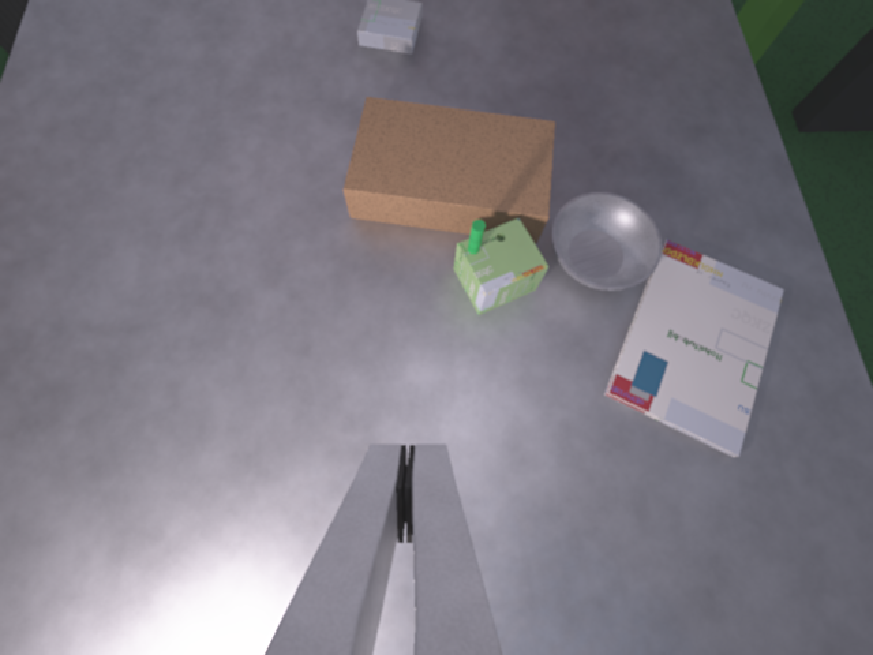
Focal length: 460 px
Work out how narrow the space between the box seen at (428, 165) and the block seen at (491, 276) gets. About 0.3 inches.
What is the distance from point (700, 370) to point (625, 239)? About 6.2 inches.
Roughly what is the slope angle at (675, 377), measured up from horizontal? About 0 deg.
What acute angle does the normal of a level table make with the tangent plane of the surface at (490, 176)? About 90 deg.
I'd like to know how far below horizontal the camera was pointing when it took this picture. About 70 deg.
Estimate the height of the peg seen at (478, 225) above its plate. About 1.7 inches.
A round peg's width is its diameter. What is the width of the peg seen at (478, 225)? About 0.5 inches.
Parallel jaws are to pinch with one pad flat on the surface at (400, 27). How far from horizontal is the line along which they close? About 90 deg.
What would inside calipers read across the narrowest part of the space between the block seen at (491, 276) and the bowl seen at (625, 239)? About 0.9 inches.
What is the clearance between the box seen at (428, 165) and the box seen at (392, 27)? About 5.1 inches.
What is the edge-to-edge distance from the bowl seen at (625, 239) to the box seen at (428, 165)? About 0.3 inches.
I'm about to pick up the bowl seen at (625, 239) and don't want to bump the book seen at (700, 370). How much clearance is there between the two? About 0.6 inches.
